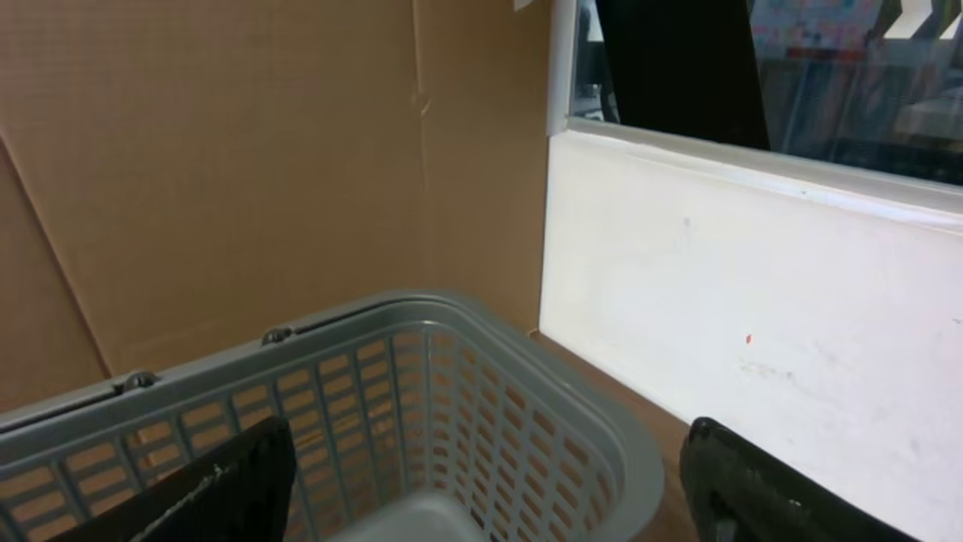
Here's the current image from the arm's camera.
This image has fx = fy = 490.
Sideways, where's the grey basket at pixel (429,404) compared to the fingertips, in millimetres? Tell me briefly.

56mm to the left, approximately.

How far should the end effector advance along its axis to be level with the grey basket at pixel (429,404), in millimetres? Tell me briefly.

It's 314mm.

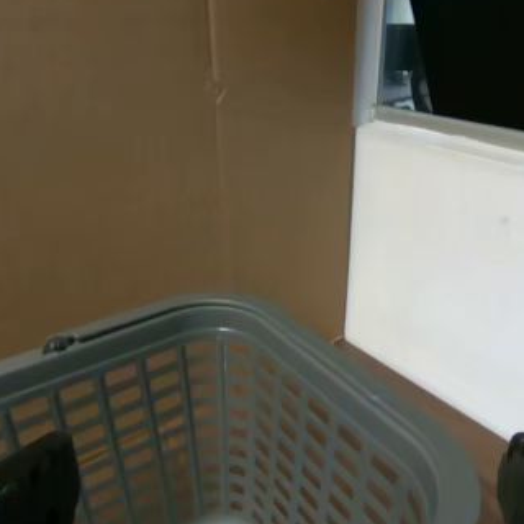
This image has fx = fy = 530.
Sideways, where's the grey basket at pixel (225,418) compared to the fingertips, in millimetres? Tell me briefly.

56mm to the left, approximately.

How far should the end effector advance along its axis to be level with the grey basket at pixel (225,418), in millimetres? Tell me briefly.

It's 314mm.

